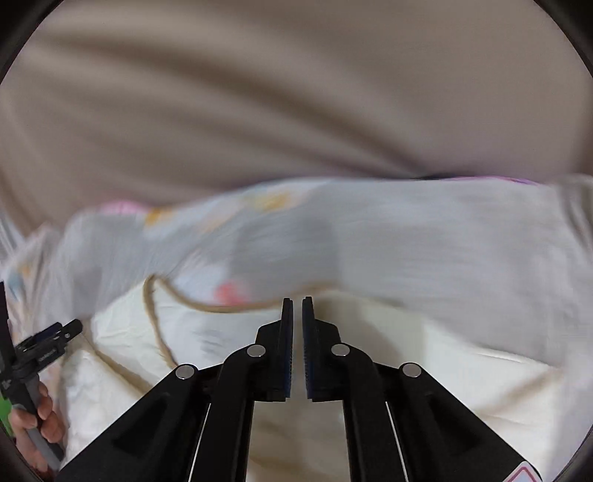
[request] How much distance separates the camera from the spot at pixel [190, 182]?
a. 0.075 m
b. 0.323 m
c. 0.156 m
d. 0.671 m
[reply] b
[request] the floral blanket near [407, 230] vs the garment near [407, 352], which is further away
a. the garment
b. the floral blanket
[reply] b
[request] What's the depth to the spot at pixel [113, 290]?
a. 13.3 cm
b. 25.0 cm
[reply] b
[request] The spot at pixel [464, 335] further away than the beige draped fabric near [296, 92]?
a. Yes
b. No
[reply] b
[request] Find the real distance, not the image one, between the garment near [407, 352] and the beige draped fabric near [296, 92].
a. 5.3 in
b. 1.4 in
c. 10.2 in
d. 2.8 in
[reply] c
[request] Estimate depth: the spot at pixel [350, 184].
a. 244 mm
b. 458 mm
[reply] a
